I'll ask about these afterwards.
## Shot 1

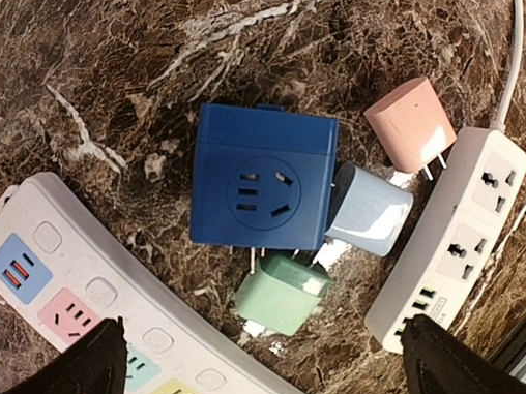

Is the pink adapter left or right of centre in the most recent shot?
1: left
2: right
2: right

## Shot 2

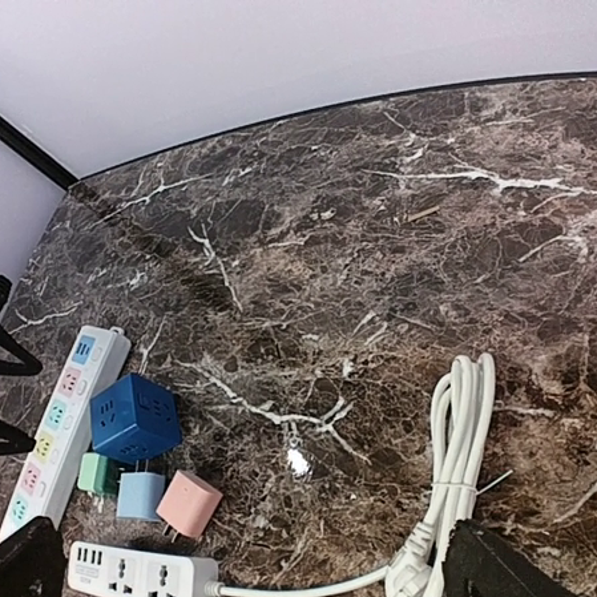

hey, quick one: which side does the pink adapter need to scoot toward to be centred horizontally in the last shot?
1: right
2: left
1: right

